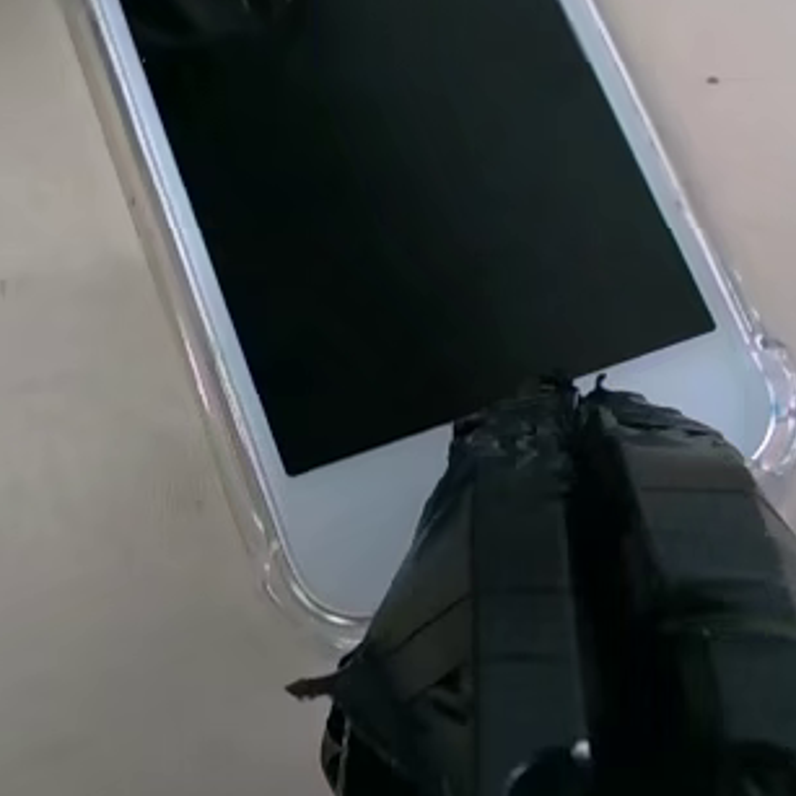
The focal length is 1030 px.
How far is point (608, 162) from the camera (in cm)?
12.3
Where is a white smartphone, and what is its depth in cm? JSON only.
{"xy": [413, 99], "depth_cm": 11.9}
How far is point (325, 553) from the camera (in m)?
0.103
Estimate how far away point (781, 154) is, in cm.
12.8
